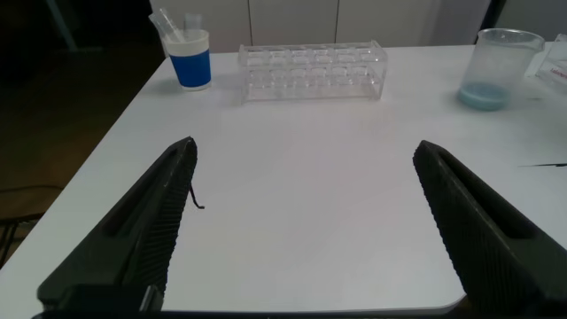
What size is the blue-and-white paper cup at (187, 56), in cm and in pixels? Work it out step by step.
Physical size ≈ 10.6 cm
Endpoints: (186, 31), (189, 90)
Apparent size = √((189 - 186)² + (90 - 31)²) = 59 px
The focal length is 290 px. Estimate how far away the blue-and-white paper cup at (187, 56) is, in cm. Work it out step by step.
Depth = focal length · physical size / apparent size = 290 · 10.6 / 59 = 52.1 cm
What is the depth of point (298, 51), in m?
0.490
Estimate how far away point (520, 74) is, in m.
0.412
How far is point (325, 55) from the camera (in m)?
0.482
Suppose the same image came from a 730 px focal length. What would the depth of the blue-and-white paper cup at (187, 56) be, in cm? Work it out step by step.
Depth = focal length · physical size / apparent size = 730 · 10.6 / 59 = 131.2 cm
